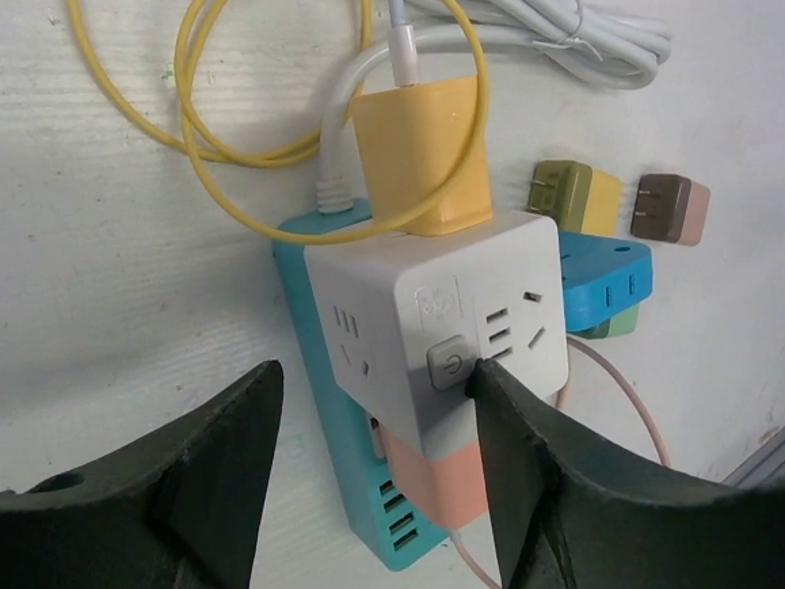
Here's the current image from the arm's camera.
Query: Is it correct to say that the teal power strip @ (388, 523) sits farther from the camera than the yellow plug @ (412, 129)?
Result: yes
Query: When rendering a z-buffer whose values increase with distance from the camera, which has the smaller value, the yellow plug @ (412, 129) or the teal power strip @ (388, 523)?
Result: the yellow plug
